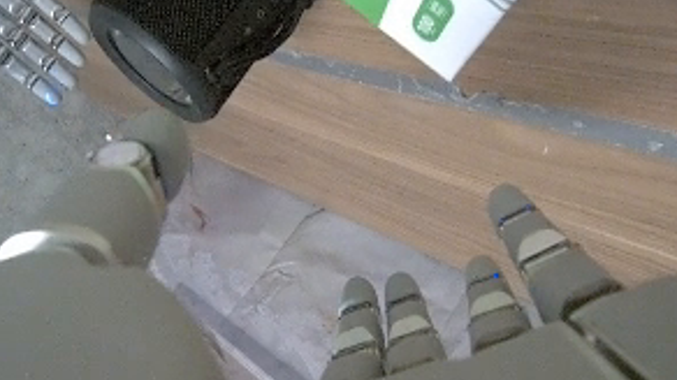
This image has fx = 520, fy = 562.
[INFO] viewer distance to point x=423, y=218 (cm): 49.4
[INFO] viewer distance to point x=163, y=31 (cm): 26.8
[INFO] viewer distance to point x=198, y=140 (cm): 76.2
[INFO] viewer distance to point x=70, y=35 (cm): 50.4
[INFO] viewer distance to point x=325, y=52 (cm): 36.8
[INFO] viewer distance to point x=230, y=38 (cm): 27.8
